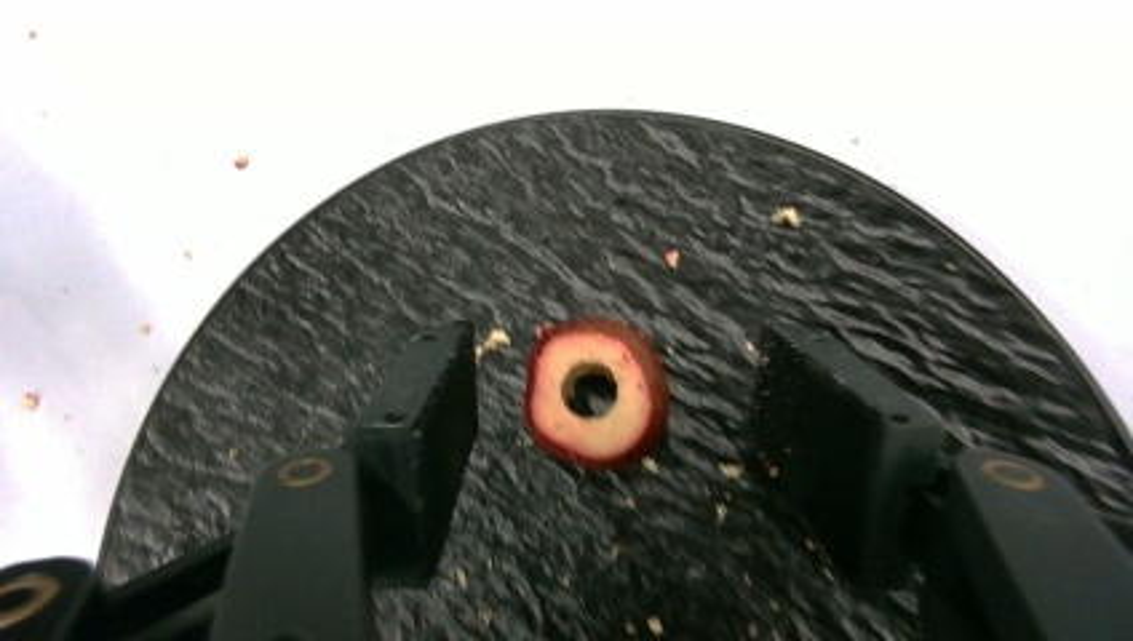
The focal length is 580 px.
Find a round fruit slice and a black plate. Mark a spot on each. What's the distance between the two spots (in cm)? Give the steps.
Round fruit slice: pixel (597, 401), depth ≈ 11.4 cm
Black plate: pixel (509, 231), depth ≈ 13.5 cm
Gap across the image ≈ 4.2 cm
Depth gap = 13.5 - 11.4 = 2.1 cm
Straight-line distance = √(gap across the image² + depth gap²) = √(4.2² + 2.1²) = 4.7 cm
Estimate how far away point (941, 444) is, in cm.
6.7
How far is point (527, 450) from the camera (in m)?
0.130
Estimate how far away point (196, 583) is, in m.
0.063
